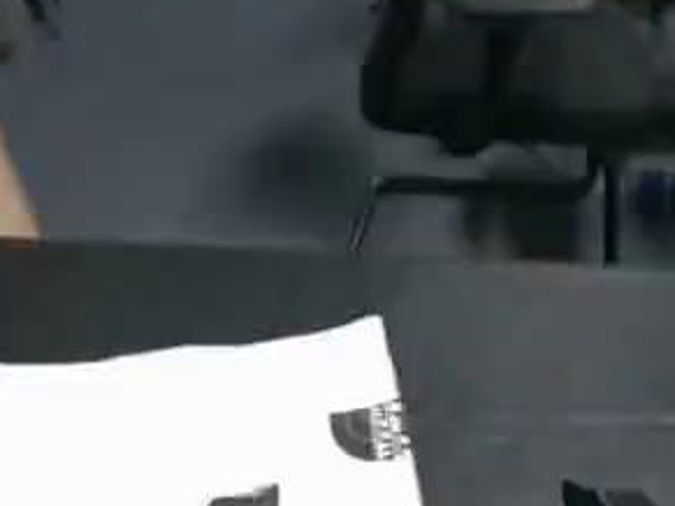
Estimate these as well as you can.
> how far between the spot at pixel (462, 363) and the spot at pixel (149, 184)
(1) 4.37 m (2) 2.01 m (3) 20.68 m (4) 9.51 m
2
> Distance, the spot at pixel (47, 298) to the spot at pixel (669, 203)?
(1) 3.88 m (2) 1.91 m (3) 7.88 m
2
> The spot at pixel (91, 275) is how far from the camera?
(1) 0.56 m (2) 0.37 m
2
> What depth would a depth sensor at the camera report for the spot at pixel (669, 203)?
(1) 1.97 m (2) 1.26 m
1
> The spot at pixel (221, 272) vs the spot at pixel (444, 370), which is nearer the lens?
(1) the spot at pixel (444, 370) (2) the spot at pixel (221, 272)
1
> Guess how far the spot at pixel (47, 298) is from the lens.
(1) 0.52 m (2) 0.35 m
2
> the depth at the spot at pixel (149, 184)?
(1) 1.07 m (2) 2.21 m
2
